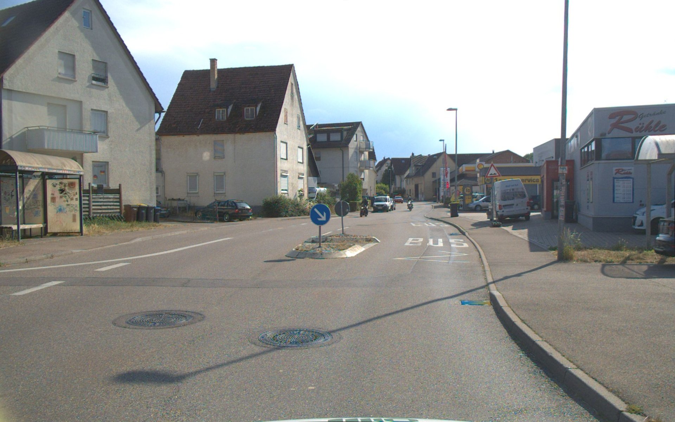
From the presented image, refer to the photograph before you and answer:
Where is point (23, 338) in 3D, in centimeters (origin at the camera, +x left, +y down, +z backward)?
(368, 144, -653)

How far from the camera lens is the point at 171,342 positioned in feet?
21.0

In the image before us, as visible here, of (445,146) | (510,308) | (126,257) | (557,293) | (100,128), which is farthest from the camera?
(445,146)

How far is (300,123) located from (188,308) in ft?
151

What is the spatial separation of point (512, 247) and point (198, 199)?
112ft

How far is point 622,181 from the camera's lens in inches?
887

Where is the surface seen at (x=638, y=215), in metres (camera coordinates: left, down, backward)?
(-10.85, 0.26, -20.85)

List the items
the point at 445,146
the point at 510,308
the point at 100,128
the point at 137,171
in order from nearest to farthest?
the point at 510,308 → the point at 100,128 → the point at 137,171 → the point at 445,146

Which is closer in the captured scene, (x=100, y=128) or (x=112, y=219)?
(x=112, y=219)

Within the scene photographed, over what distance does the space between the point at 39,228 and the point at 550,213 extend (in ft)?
83.4

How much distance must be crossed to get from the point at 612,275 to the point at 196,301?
319 inches

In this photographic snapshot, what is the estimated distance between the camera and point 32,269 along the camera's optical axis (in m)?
12.3

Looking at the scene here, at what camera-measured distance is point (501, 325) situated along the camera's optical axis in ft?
24.0

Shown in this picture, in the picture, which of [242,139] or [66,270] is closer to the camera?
[66,270]

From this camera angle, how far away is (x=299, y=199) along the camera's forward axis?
52.9m

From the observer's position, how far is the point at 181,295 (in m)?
9.38

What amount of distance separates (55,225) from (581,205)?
77.7 feet

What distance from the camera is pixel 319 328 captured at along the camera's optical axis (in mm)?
7046

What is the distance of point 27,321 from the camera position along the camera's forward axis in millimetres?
7462

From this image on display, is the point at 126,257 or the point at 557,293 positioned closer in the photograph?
the point at 557,293

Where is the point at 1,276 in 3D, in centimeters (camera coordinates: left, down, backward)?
(688, 132, -1143)

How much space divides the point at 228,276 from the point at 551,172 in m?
24.8

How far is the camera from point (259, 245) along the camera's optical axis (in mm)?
19165
